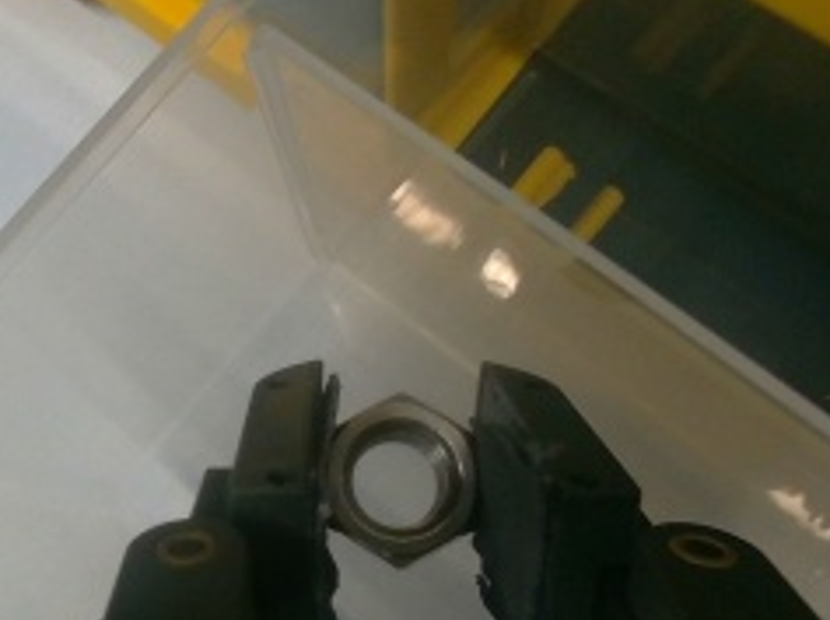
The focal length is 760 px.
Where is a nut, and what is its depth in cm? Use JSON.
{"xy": [393, 422], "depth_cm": 8.9}
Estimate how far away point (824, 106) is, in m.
0.149
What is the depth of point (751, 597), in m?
0.064
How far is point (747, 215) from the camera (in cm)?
16.1
